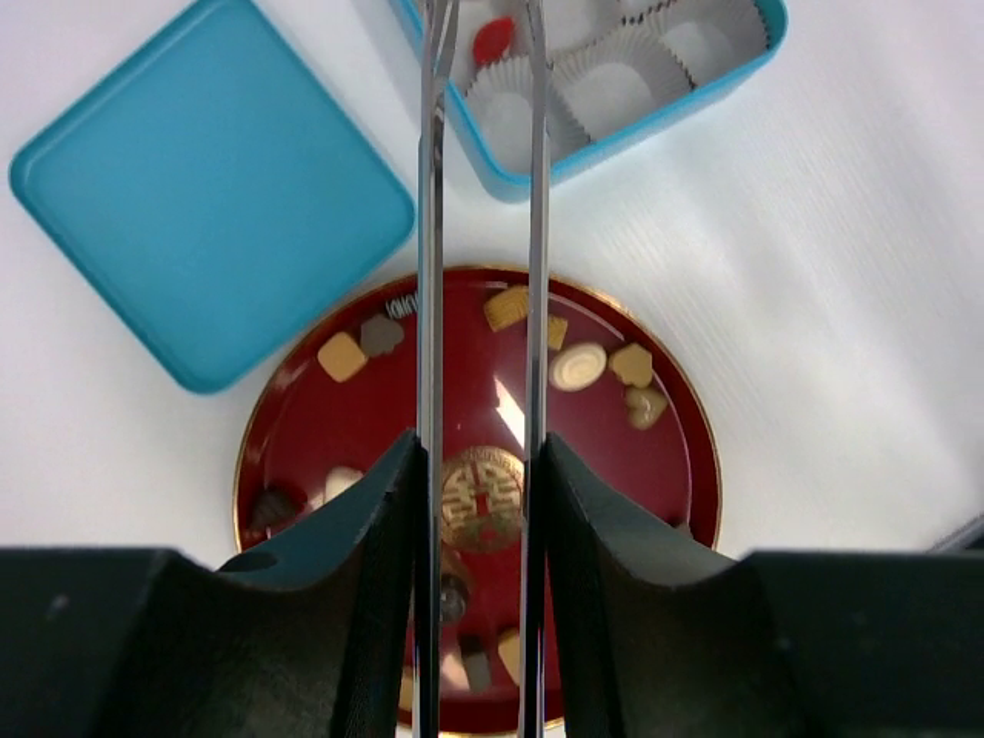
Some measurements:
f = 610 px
- Seen from the camera, would moving rightward make the gripper's sideways miss of the lid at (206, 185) worse?
= yes
- If the photo were mistakenly rotated 180 degrees and then flipped left-to-right, which side of centre would the red plate at (315, 423) be on, left or right?
= left
